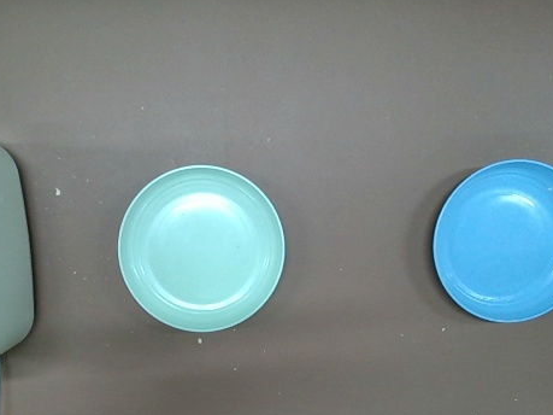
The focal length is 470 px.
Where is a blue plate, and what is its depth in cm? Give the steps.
Location: (513, 232)
Edges: (513, 161), (513, 321)
Size in the image = 321 − 161 = 160 px
Physical size ≈ 19.5 cm
Depth = focal length × physical size ÷ size in the image = 470 × 19.5 ÷ 160 = 57.3 cm
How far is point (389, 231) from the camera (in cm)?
57.8
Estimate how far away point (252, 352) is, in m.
0.595
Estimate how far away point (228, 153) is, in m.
0.564
